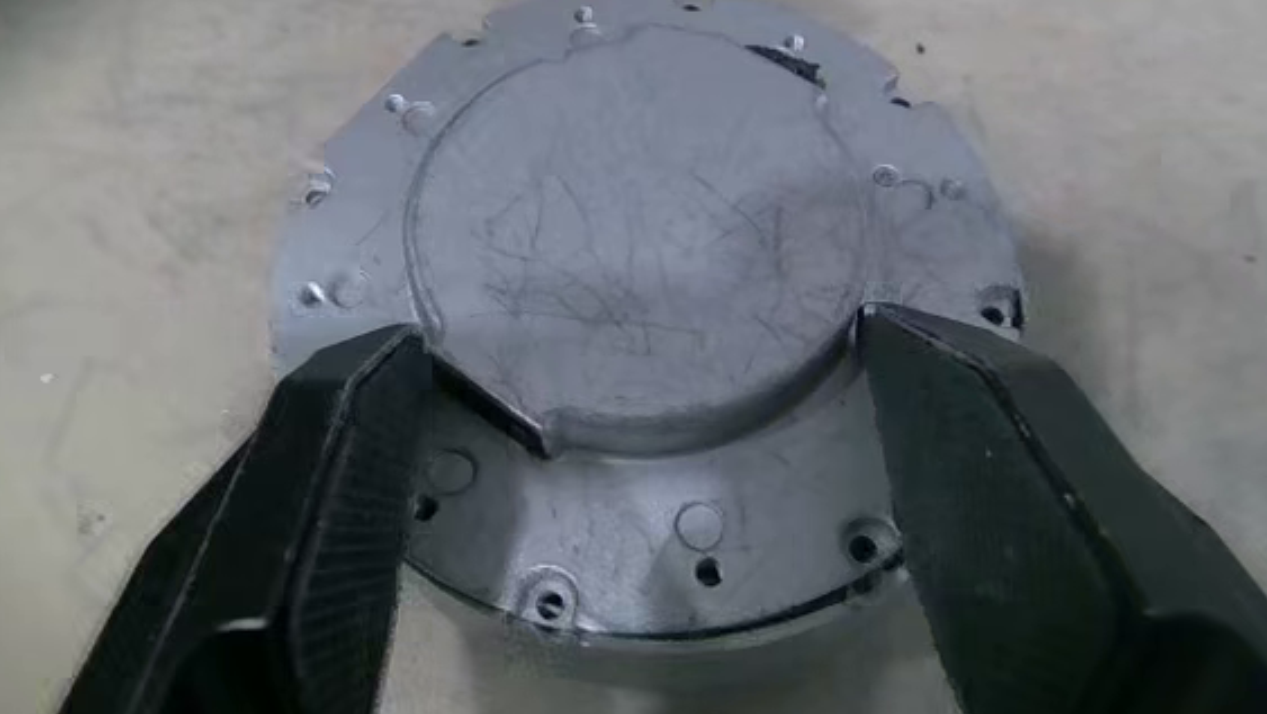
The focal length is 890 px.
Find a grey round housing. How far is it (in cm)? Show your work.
Position in the image: (633, 203)
Opposite edges: (324, 157), (871, 426)
Size in the image = √((871 - 324)² + (426 - 157)²) = 610 px
Physical size ≈ 8.1 cm
Depth = focal length × physical size / size in the image = 890 × 8.1 / 610 = 11.8 cm
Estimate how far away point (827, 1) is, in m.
0.207
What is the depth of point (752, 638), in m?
0.092
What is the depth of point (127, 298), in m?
0.177
